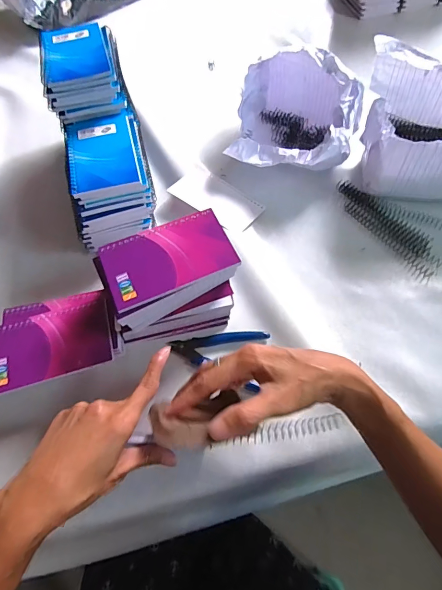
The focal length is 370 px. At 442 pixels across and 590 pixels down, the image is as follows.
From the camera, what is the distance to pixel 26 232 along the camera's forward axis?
1.793ft

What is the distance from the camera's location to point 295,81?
0.604 m

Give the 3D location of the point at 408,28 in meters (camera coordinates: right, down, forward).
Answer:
(0.444, -0.632, 0.835)

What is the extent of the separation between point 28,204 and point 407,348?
0.577 m

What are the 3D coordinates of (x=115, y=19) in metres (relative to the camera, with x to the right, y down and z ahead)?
(-0.249, -0.655, 0.829)

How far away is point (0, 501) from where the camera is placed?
277 mm

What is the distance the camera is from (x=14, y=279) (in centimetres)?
50.7

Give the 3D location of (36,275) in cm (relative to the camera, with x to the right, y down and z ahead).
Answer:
(-25.5, -3.0, 51.5)

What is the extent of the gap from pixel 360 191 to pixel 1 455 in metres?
0.573

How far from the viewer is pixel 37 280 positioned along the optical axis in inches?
20.21

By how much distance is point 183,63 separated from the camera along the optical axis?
73.7cm

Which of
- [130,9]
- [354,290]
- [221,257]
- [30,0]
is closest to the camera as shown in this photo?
[221,257]

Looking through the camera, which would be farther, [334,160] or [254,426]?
[334,160]

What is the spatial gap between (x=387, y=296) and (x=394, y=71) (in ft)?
1.121

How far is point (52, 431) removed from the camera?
0.315 m

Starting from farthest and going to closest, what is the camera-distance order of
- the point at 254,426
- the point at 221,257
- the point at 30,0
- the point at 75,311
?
the point at 30,0, the point at 75,311, the point at 221,257, the point at 254,426

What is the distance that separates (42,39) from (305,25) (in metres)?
0.619

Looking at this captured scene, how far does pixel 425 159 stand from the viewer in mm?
465

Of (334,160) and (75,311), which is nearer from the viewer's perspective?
(75,311)

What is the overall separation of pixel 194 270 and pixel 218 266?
2.4 cm

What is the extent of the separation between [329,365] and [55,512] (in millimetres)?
229

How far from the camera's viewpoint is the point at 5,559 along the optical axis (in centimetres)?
26.2

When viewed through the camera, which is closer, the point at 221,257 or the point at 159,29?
the point at 221,257
